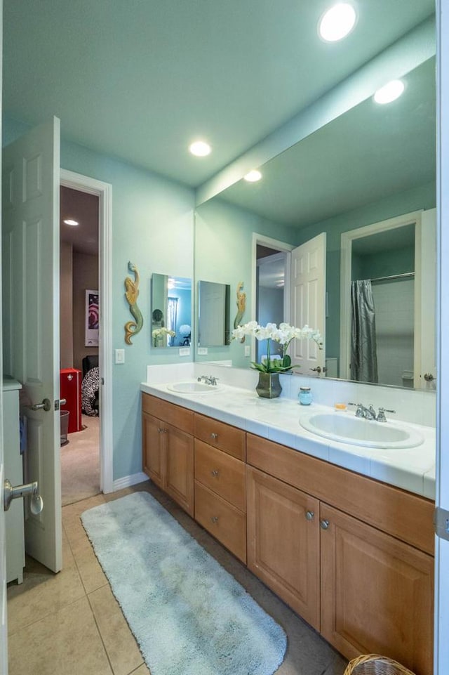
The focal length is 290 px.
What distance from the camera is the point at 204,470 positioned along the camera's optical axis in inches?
66.4

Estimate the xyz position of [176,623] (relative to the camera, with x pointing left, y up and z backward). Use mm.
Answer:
(206, -1224, -1236)

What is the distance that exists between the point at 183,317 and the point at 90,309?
287cm

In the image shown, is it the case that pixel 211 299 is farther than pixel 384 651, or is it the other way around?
pixel 211 299

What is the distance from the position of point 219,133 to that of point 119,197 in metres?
0.89

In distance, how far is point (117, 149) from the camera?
2.12 meters

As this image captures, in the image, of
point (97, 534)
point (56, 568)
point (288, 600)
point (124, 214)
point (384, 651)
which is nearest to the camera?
point (384, 651)

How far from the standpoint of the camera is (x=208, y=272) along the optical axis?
263 cm

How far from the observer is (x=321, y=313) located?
1745 millimetres

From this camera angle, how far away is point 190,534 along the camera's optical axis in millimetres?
1781

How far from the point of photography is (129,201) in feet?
7.52

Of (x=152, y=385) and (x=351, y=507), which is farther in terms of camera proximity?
(x=152, y=385)

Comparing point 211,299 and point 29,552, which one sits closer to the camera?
point 29,552

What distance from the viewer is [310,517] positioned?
44.1 inches

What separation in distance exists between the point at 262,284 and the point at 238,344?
0.51 m

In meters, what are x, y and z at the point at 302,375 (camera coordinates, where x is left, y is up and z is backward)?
(-0.49, -0.24, -1.82)

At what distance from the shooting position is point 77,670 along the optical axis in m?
1.07

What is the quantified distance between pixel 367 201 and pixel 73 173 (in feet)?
6.37

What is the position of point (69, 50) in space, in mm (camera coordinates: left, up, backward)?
(753, 1391, -1398)

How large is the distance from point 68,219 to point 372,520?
4130 mm

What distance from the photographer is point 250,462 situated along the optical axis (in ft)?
4.54

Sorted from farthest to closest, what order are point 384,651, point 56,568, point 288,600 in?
point 56,568
point 288,600
point 384,651

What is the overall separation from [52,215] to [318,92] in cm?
157
